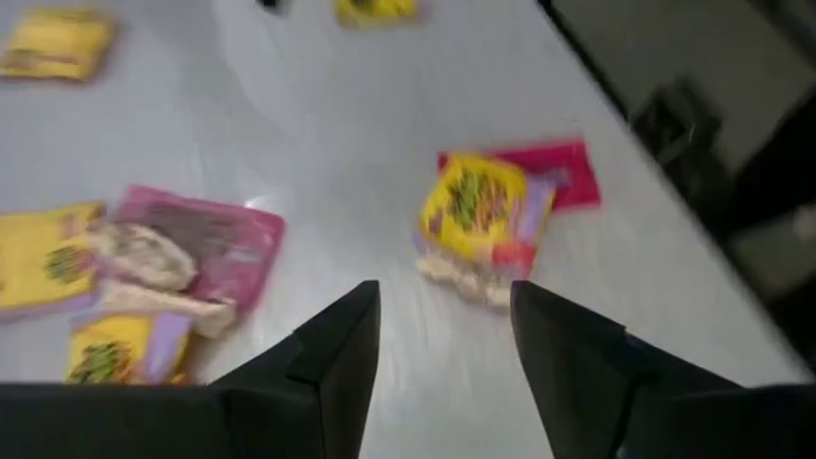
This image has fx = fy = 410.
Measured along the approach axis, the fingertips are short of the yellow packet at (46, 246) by 14.1 centimeters.
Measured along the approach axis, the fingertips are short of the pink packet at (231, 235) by 15.5 centimeters.
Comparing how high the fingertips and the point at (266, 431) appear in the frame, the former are higher.
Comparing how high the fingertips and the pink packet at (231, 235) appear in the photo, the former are lower.
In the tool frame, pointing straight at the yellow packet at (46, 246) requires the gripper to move down.
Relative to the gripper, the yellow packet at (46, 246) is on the left.
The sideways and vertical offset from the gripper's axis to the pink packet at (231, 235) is 12.8 centimeters left and 3.7 centimeters down.
